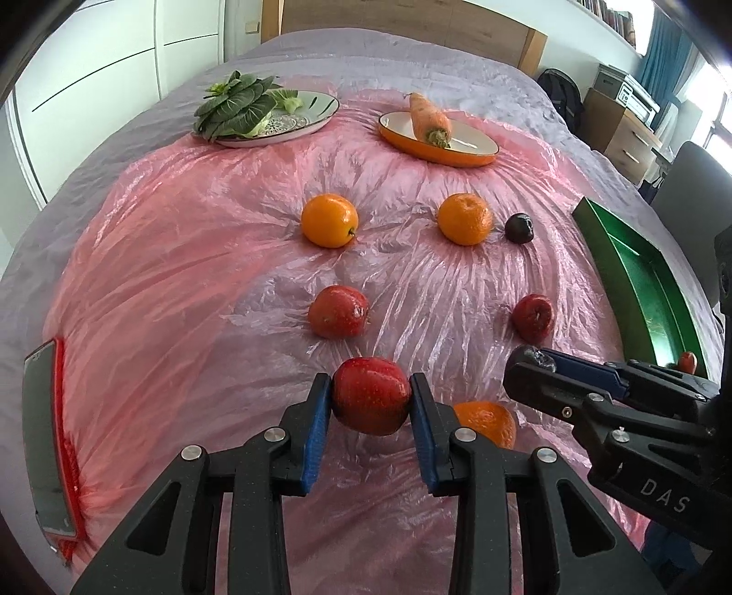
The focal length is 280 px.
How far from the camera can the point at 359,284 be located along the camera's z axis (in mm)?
177

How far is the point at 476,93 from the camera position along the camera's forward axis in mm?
622

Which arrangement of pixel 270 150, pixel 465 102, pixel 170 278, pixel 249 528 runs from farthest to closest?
pixel 465 102
pixel 270 150
pixel 170 278
pixel 249 528

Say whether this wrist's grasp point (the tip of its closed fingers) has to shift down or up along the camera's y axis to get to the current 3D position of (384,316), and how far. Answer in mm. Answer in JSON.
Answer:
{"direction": "up", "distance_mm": 31}

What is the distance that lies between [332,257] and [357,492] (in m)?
0.144

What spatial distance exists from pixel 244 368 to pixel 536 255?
0.773ft

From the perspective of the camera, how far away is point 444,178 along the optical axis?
265 mm

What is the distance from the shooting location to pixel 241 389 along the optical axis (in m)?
0.127

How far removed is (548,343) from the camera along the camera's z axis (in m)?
0.165

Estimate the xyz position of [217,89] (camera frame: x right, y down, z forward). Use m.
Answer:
(-0.185, -0.271, 0.229)

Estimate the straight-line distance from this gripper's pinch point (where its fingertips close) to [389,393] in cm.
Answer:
2.8

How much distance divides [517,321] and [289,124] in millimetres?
384

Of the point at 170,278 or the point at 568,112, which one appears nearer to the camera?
the point at 170,278

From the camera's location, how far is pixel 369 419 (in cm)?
10.3

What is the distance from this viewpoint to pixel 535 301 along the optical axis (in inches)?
6.35

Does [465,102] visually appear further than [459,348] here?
Yes

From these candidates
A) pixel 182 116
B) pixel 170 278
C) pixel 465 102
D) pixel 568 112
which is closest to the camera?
pixel 170 278

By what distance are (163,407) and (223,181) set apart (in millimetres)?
188

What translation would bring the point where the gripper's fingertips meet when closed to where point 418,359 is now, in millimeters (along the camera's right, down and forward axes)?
(29, -7, 23)

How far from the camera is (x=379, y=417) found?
103 mm

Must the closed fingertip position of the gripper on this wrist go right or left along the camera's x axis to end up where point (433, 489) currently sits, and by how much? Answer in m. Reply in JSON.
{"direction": "right", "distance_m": 0.019}

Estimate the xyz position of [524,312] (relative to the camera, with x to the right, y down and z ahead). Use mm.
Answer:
(103, 2, 164)

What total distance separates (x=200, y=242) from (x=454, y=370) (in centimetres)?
18.4

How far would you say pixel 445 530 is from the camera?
0.101 m

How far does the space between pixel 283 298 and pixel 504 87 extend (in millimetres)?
1265

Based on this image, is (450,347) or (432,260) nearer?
(450,347)

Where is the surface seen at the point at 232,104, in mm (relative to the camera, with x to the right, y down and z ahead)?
(-158, -241, 236)
